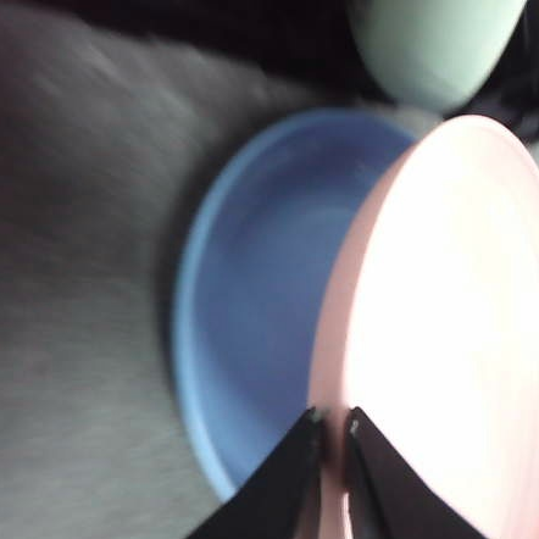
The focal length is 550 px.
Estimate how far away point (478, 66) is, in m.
0.189
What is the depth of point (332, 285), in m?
0.130
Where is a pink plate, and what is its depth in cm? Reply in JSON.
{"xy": [449, 328], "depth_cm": 21.7}
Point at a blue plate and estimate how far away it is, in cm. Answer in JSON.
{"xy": [278, 210], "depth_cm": 24.7}
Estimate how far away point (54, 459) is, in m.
0.185
